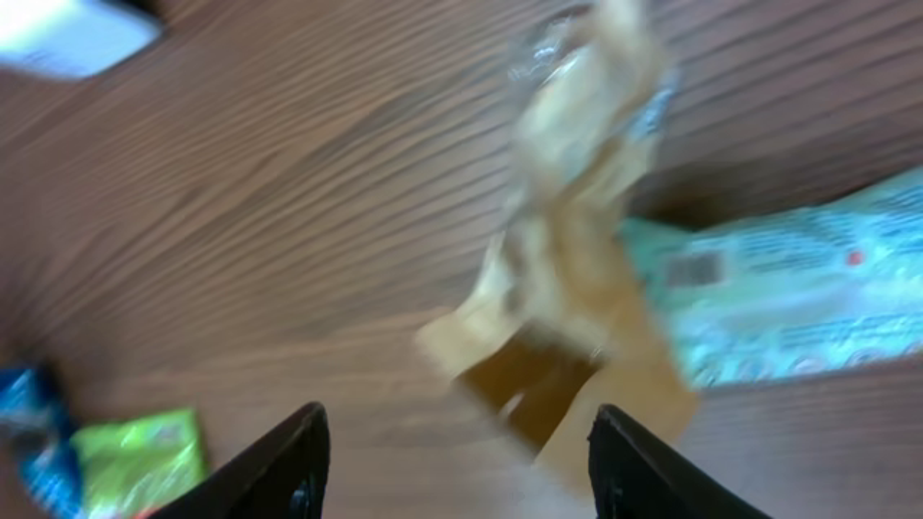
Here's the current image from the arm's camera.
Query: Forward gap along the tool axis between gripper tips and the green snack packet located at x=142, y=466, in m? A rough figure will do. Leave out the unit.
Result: 0.20
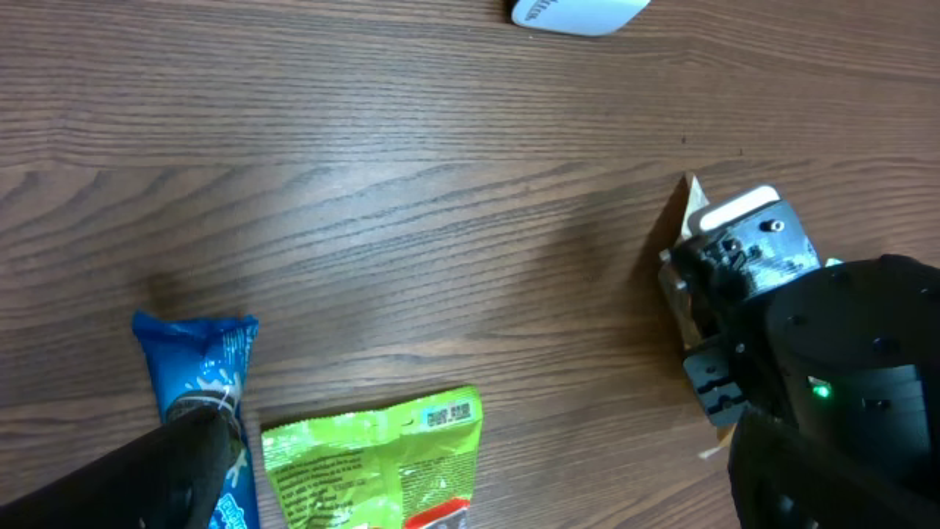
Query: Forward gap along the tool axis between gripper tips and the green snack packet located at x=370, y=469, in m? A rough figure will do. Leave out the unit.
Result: 0.14
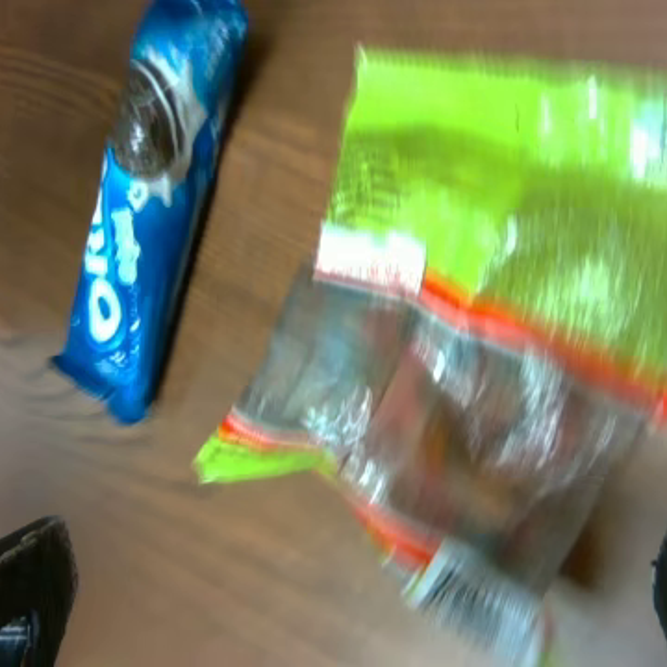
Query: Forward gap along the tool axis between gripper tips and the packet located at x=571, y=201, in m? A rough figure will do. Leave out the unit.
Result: 0.12
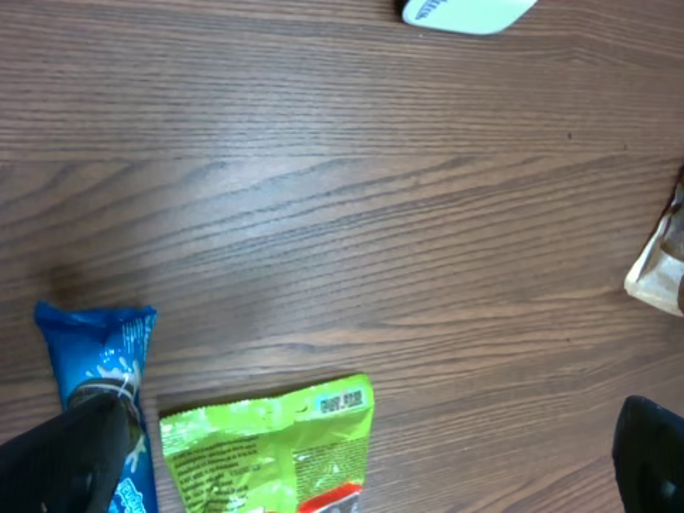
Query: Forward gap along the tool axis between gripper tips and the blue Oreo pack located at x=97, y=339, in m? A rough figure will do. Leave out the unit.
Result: 0.13
